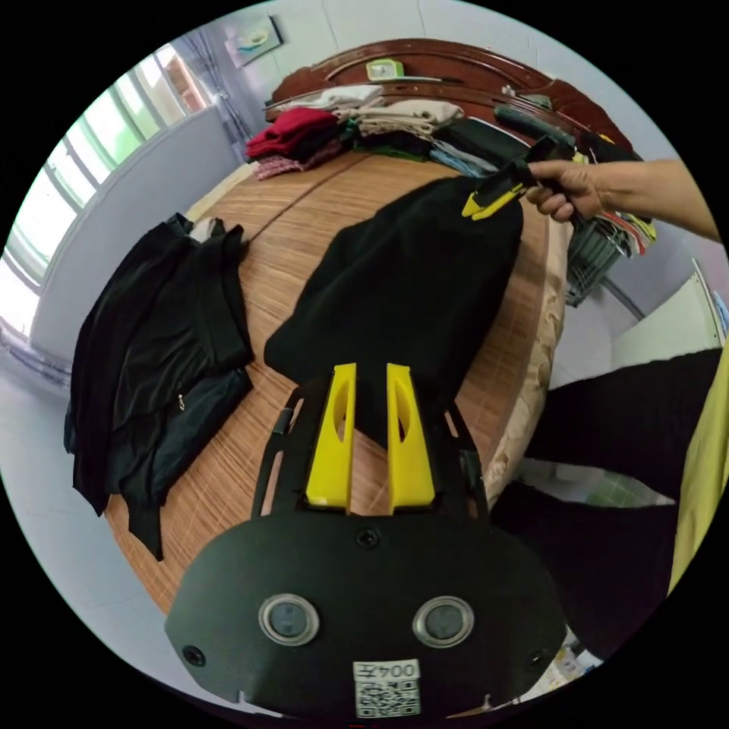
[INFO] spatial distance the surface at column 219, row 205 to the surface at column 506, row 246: 1.311 m
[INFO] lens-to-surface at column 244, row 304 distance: 0.480 m
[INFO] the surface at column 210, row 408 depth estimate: 0.368 m
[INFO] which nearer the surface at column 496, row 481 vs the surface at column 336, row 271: the surface at column 496, row 481
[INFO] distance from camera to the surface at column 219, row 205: 0.760 m
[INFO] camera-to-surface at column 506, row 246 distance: 0.345 m
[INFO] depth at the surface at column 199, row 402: 0.372 m
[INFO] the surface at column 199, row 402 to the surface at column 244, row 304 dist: 0.266 m
